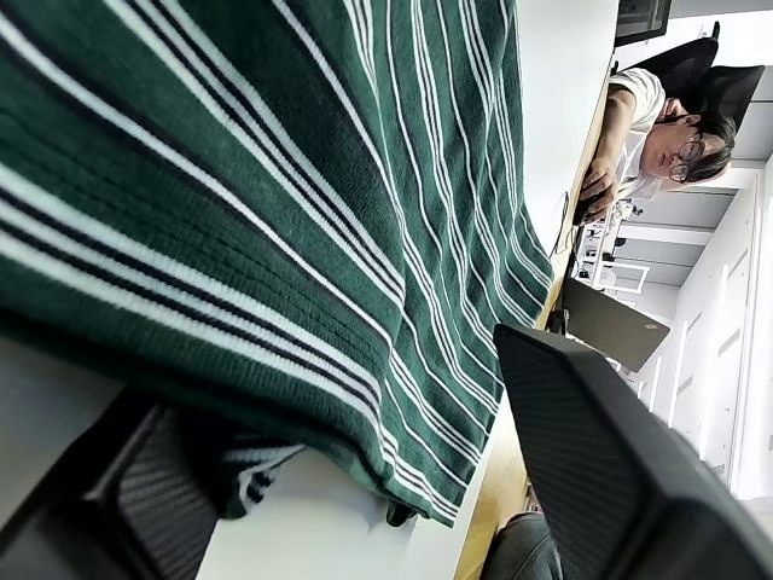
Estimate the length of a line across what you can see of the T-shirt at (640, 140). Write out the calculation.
Real size ≈ 39.3 cm
Opposite edges: (636, 69), (644, 197)
Size in pixels = √((644 − 636)² + (197 − 69)²) = 128 px
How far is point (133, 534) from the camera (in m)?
0.056
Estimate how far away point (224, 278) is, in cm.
6.7
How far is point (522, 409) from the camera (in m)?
0.086
